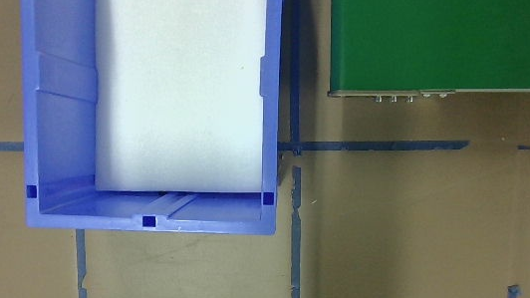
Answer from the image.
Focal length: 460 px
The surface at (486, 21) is 0.069 metres above the tabletop.
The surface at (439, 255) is 0.000 metres above the tabletop.
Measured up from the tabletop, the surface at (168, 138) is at 0.034 metres.
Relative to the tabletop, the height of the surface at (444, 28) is 0.070 metres.
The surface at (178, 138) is 0.034 metres above the tabletop.
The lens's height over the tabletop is 0.497 metres.
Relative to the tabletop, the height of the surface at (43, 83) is 0.123 metres.
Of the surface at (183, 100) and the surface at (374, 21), the surface at (183, 100) is lower.
